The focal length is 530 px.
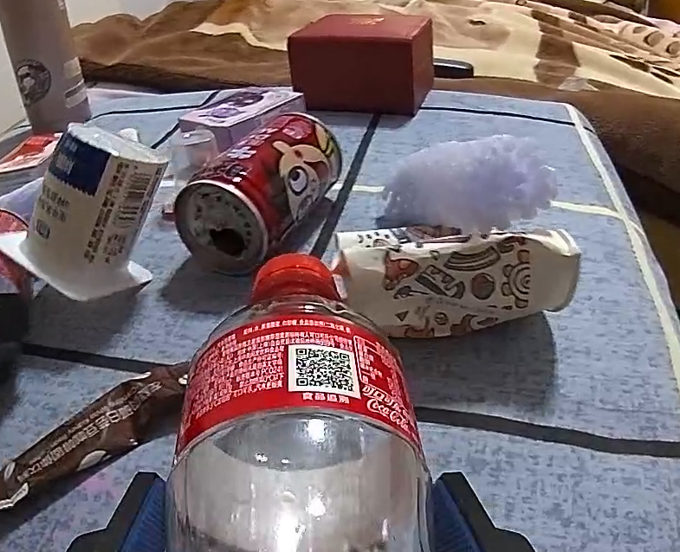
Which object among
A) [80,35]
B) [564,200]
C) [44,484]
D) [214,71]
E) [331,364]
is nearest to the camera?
[331,364]

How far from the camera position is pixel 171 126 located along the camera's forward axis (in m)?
0.422

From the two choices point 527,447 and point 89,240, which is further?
point 89,240

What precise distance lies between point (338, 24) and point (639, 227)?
0.920 feet

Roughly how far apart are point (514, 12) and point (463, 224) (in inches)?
45.15

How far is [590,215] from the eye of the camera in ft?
0.878

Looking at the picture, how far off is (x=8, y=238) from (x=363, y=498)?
0.186m

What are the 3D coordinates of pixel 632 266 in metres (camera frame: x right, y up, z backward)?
(0.140, 0.009, -0.229)

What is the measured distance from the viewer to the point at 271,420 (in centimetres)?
10.2

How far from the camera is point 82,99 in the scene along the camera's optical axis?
1.543 feet

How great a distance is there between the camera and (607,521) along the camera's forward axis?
0.131 metres

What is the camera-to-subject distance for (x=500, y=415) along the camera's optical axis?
0.548 ft

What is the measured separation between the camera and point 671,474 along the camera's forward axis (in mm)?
141

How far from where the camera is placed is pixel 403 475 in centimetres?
10.1

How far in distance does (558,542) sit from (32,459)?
0.166 meters

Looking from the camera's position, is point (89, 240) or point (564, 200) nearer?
point (89, 240)

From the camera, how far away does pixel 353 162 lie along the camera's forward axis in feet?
1.089

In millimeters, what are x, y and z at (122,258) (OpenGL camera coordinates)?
(-90, 9, -210)

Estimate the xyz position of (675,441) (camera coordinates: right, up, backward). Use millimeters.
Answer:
(117, -52, -151)

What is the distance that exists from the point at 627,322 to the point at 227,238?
0.578ft

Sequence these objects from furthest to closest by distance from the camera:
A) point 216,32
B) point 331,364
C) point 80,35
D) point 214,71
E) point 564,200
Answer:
point 216,32, point 80,35, point 214,71, point 564,200, point 331,364

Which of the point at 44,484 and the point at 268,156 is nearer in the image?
the point at 44,484
